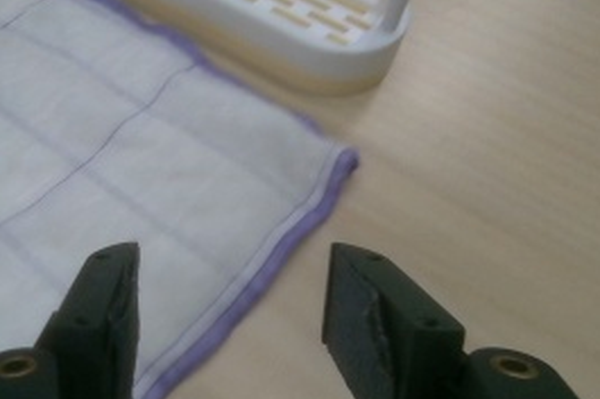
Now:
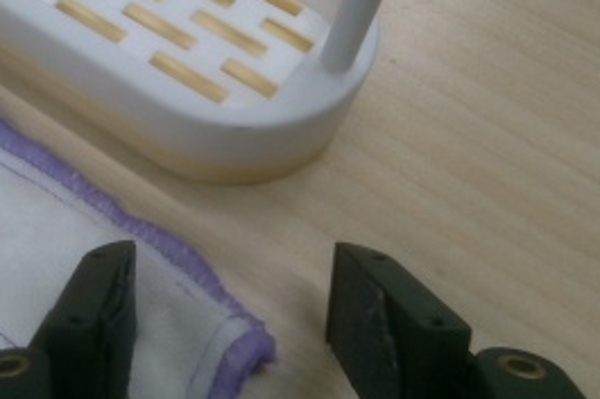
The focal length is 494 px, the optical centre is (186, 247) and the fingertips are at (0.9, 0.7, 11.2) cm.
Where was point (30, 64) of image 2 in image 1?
[224, 29]
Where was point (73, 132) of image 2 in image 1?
[246, 69]
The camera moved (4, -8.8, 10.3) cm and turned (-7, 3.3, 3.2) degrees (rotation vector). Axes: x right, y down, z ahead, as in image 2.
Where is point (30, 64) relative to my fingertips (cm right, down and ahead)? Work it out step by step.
In image 1: (224, 29)
Lens distortion: small
Without the rotation = (224, 29) rotated by (7, -3.3, -3.2) degrees = (182, -48)
Parallax in x = 182 - 30 = 152 px
Pixels from centre = 182 - 186 = -4 px
Depth = (focal length * move right - pixels from centre * move ahead) / parallax = (494 * 4 - (-4) * 10.3) / 152 = (1976 - (-41.2)) / 152 = 2017.2 / 152 = 13.3 cm
Right of the camera = (x - centre x) * depth / focal length = (30 - 186) * 13.3 / 494 = -4.2 cm
Down from the camera = (y - centre y) * depth / focal length = (64 - 247) * 13.3 / 494 = -4.9 cm
From the fingertips = (right, down, depth) - fingertips = (-4.2, -4.9, 13.3) - (0.9, 0.7, 11.2) = (-5.1, -5.6, 2.1) cm
Is that point where the fingertips would close? no
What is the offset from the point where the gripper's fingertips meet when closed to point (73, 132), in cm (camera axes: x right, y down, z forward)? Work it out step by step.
In image 1: (246, 69)
Lens distortion: small
Without the rotation = (246, 69) rotated by (7, -3.3, -3.2) degrees = (208, -4)
Parallax in y = -4 - 132 = -136 px
Pixels from centre = -4 - 247 = -251 px
Depth = (focal length * move down - pixels from centre * move ahead) / parallax = (494 * (-8.8) - (-251) * 10.3) / (-136) = (-4347.2 - (-2585.3)) / (-136) = -1761.9 / (-136) = 13.0 cm
Right of the camera = (x - centre x) * depth / focal length = (73 - 186) * 13.0 / 494 = -3.0 cm
Down from the camera = (y - centre y) * depth / focal length = (132 - 247) * 13.0 / 494 = -3.0 cm
From the fingertips = (right, down, depth) - fingertips = (-3.0, -3.0, 13.0) - (0.9, 0.7, 11.2) = (-3.9, -3.7, 1.8) cm
Is that point where the fingertips would close? no
